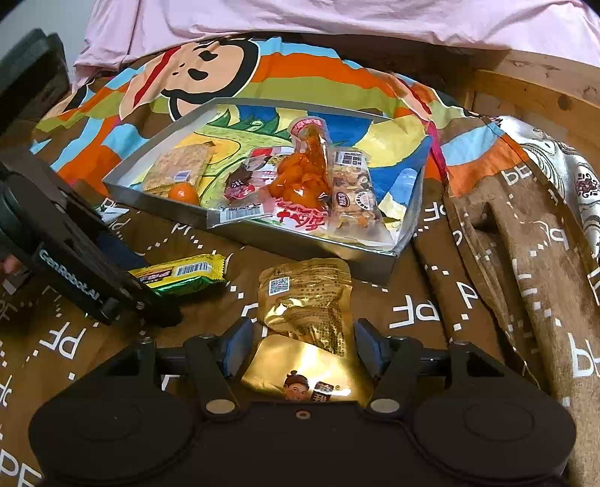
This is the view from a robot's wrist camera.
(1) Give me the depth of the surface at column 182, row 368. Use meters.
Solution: About 0.084 m.
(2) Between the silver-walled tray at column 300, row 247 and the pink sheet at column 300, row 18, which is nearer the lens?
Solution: Closer: the silver-walled tray
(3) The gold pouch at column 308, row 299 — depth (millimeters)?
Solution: Depth: 150 mm.
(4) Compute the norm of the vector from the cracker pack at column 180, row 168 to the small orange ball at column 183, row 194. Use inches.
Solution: Roughly 2.8 in.
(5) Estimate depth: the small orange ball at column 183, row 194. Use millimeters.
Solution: Approximately 245 mm.
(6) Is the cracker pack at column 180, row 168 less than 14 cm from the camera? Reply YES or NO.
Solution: NO.
